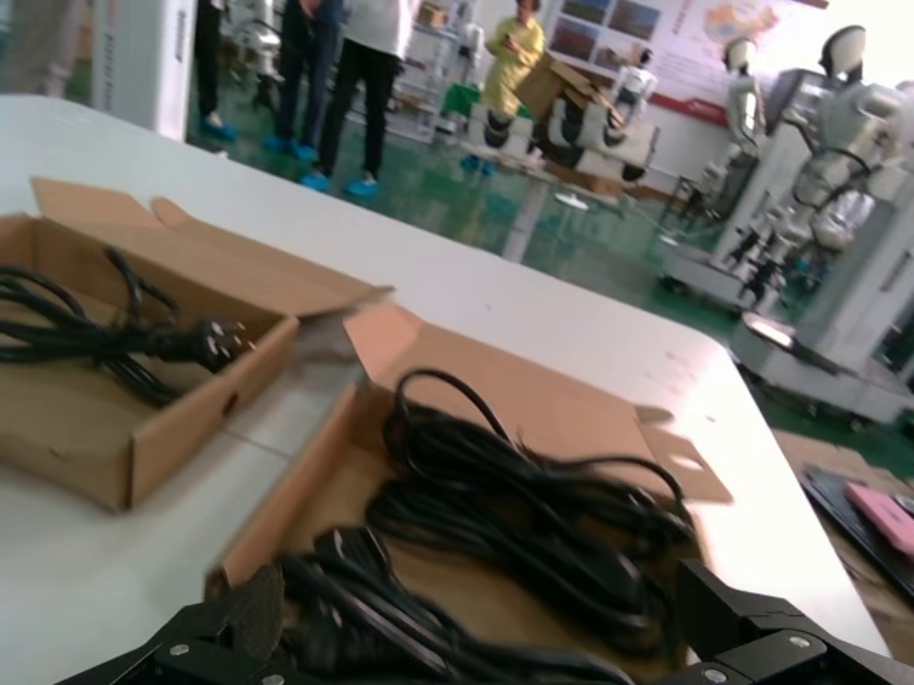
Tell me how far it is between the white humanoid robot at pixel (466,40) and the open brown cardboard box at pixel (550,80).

274 cm

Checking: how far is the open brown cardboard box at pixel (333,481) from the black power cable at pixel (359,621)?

15 cm

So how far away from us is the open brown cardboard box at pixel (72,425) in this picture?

34 cm

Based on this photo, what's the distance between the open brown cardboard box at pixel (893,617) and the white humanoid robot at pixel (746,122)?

298 cm

